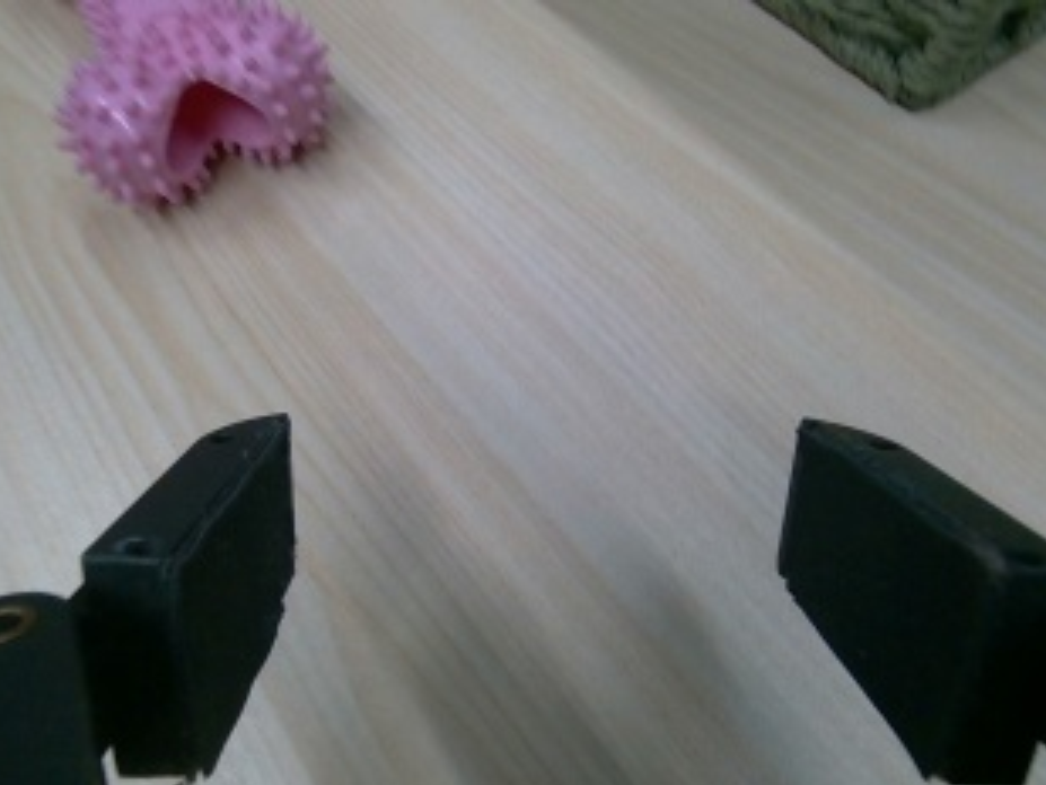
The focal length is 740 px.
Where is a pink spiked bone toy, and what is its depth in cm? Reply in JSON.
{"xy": [204, 76], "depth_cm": 15.0}
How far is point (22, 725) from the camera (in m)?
0.05
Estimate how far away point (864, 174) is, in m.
0.16
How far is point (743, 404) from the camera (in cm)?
14.2
